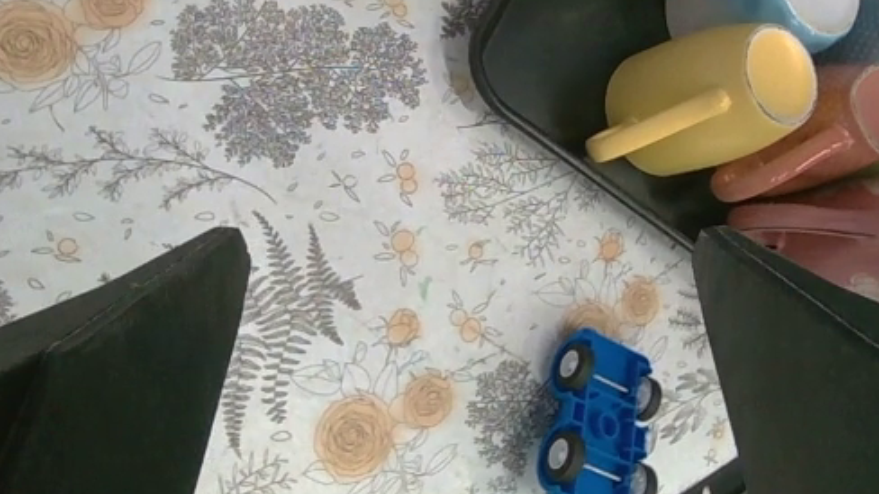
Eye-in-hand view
1. Going to the yellow mug located at (714, 92) after the pink mug located at (856, 128), would the gripper head right or left?
left
2. A list of the two items meant to run from left to right was accidentally written right to left. Which item heads that mistaken list, the yellow mug located at (714, 92) or the pink mug located at (856, 128)?
the pink mug
